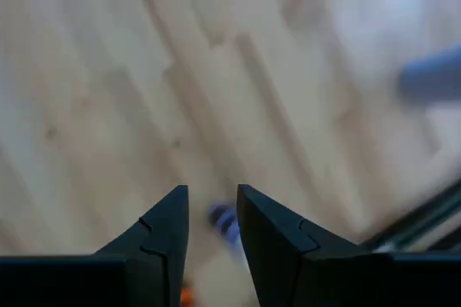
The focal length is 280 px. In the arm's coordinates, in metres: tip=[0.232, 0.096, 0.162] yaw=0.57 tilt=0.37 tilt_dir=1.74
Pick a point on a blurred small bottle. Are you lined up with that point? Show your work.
Blurred small bottle: at (224, 219)
Spot straight below the gripper: (176, 167)
Offset right in the picture ≈ 0.050 m
Offset up in the picture ≈ -0.054 m
Picture right, in the arm's axes = (cos(yaw), sin(yaw)) = (cos(0.57), sin(0.57)) = (0.842, 0.540)
Picture up, in the arm's axes = (-sin(yaw), cos(yaw)) = (-0.540, 0.842)
Move = offset right × picture right + offset up × picture up = 0.050 × (0.842, 0.540) + (-0.054) × (-0.540, 0.842) = (0.071, -0.018) m
Goal = tip + move = (0.232, 0.096) + (0.071, -0.018) = (0.303, 0.078) m
Distance to move = √(0.071² + (-0.018)²) = 0.073 m
Lined up (within 0.02 m)? 0.073 ≥ 0.02, so no
